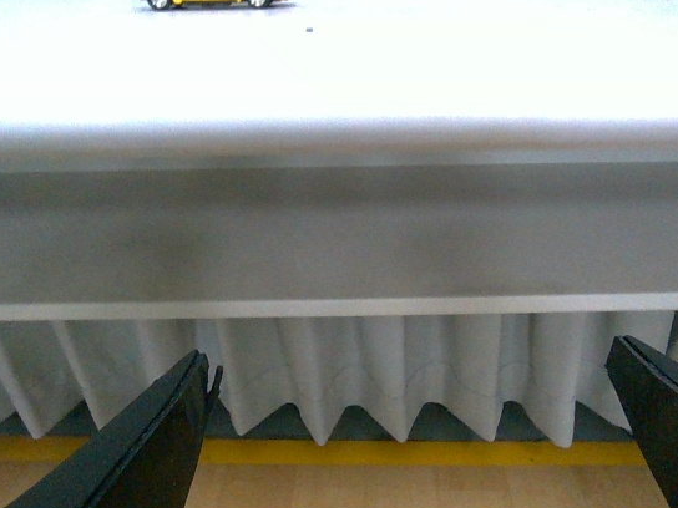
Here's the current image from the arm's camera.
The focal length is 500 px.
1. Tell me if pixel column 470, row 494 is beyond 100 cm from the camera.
Nope.
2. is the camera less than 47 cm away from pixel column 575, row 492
Nope.
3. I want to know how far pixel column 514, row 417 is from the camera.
Roughly 85.6 cm.
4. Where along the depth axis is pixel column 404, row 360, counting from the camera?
Roughly 82.9 cm.
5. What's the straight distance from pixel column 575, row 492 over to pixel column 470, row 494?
Roughly 17.0 cm.
